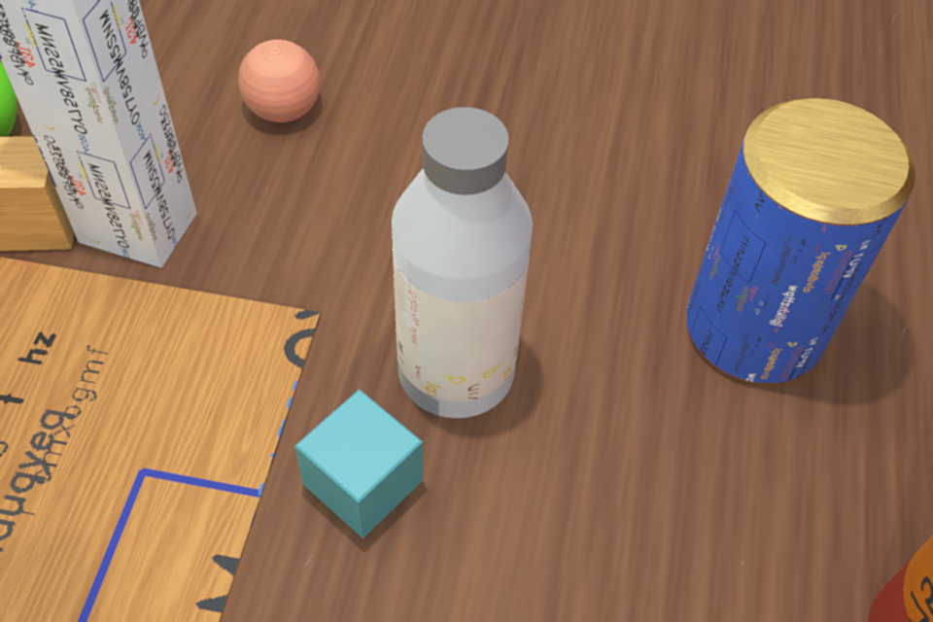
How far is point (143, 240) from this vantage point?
1.667 feet

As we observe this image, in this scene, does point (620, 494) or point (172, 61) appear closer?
point (620, 494)

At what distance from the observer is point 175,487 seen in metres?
0.454

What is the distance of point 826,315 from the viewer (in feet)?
1.475

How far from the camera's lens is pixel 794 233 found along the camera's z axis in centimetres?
40.8

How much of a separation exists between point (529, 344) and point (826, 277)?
141 millimetres

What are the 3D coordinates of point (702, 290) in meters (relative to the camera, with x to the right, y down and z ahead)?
(0.106, -0.009, 0.480)

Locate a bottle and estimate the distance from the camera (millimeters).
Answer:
(460,267), 393 millimeters

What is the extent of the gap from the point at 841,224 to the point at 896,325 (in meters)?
0.143

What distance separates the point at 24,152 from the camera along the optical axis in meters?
0.500

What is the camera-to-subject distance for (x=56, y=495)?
451 millimetres

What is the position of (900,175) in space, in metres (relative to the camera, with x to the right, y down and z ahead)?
(0.165, -0.051, 0.407)

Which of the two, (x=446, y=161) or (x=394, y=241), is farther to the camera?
(x=394, y=241)

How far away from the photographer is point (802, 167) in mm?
408

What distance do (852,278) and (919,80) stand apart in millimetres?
244

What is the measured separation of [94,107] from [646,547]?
291mm

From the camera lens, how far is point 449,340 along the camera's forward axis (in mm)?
429

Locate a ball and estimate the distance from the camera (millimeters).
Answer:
(279, 81), 550 millimeters

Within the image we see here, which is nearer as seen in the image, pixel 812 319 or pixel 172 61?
pixel 812 319
